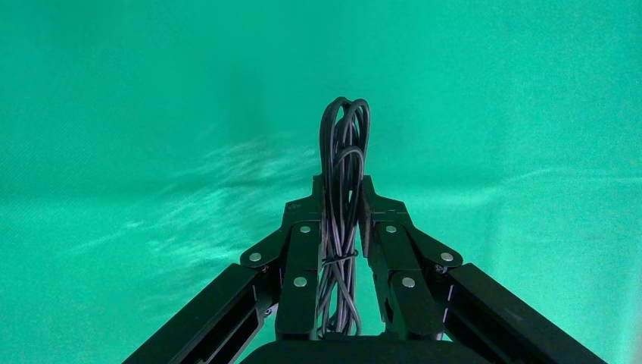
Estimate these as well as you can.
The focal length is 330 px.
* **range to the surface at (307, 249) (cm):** 10.0
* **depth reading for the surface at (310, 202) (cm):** 13.0
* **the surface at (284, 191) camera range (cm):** 20.9
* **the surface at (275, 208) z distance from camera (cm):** 21.0
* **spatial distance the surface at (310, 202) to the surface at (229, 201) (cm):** 9.2
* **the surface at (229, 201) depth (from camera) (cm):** 20.5
